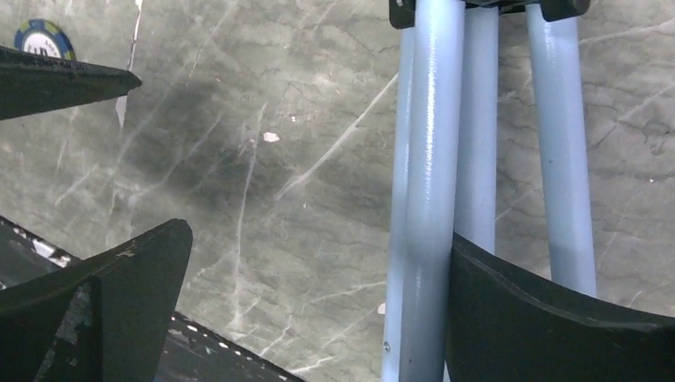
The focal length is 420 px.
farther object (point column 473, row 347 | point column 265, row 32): point column 265, row 32
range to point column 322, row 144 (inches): 7.7
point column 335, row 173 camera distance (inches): 7.9
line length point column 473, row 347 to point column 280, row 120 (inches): 5.3
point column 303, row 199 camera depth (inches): 8.2
